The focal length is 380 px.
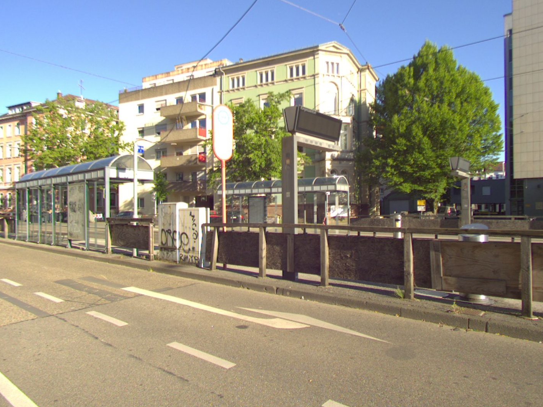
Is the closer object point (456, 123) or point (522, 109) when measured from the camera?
point (456, 123)

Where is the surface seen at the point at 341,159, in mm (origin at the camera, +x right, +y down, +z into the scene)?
(6318, -3858, 34790)

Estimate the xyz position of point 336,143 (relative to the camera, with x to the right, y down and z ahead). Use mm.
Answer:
(1359, -1224, 8134)

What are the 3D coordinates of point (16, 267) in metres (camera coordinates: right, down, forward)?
(-6.68, 1.62, 9.89)

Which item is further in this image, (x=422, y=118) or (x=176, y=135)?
(x=176, y=135)

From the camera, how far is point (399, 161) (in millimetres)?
32596

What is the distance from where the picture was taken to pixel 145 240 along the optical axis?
9.93m

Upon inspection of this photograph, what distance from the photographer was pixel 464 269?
16.9 ft

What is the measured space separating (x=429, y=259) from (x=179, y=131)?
127 feet

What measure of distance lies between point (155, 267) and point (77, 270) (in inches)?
76.1

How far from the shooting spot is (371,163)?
32816 millimetres

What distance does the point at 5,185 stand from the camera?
5858cm

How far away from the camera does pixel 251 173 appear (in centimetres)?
3320

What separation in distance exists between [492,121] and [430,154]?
6997 millimetres

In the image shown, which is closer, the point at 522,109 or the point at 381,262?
the point at 381,262

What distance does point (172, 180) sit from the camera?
142 feet

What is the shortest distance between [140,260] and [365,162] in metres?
25.5

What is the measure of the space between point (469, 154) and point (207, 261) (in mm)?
26358

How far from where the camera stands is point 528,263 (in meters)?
4.68

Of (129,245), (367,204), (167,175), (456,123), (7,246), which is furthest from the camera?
(167,175)

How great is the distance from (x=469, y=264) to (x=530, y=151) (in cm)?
3492

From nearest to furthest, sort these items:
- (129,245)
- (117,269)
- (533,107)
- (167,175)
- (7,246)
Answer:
(117,269) < (129,245) < (7,246) < (533,107) < (167,175)

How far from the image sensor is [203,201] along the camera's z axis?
41.4 metres
